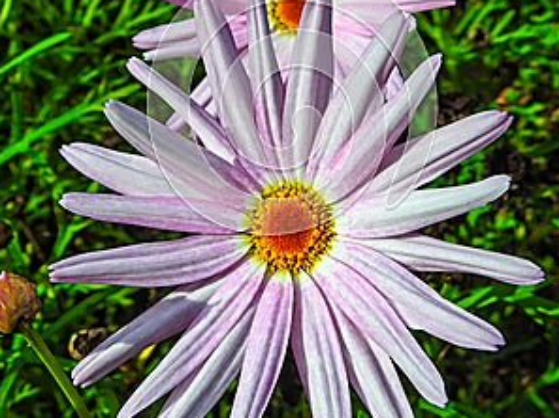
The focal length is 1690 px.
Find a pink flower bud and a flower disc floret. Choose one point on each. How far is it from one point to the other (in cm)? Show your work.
Pink flower bud: at (6, 302), depth ≈ 20.5 cm
Flower disc floret: at (290, 228), depth ≈ 21.7 cm
Gap across the image ≈ 3.5 cm
Depth gap = 21.7 − 20.5 = 1.2 cm
Straight-line distance = √(gap across the image² + depth gap²) = √(3.5² + 1.2²) = 3.7 cm
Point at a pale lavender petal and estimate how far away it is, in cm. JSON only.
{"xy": [322, 375], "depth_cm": 20.3}
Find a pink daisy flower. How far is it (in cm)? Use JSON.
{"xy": [288, 234], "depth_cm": 21.8}
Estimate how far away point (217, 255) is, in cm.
21.3
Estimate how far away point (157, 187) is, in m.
0.210
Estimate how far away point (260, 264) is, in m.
0.214
